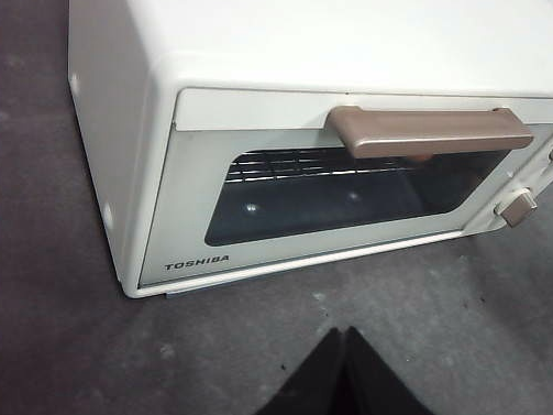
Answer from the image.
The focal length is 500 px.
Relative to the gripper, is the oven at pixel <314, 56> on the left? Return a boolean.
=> True
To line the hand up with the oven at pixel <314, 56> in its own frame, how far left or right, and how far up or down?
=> Left by 2 centimeters and up by 6 centimeters
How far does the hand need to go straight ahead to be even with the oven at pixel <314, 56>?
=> 14 centimeters
